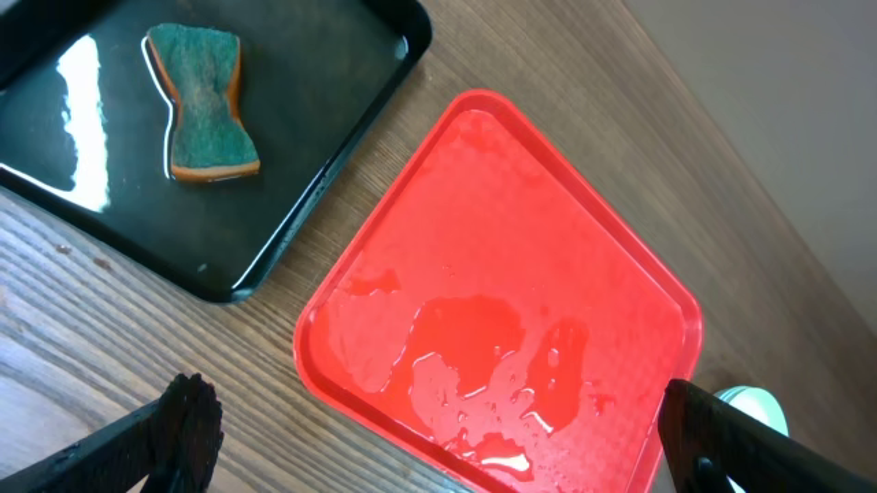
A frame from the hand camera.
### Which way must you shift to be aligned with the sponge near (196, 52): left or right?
Left.

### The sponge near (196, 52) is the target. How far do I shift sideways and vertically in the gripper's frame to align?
15.1 cm to the left, then 6.1 cm up.

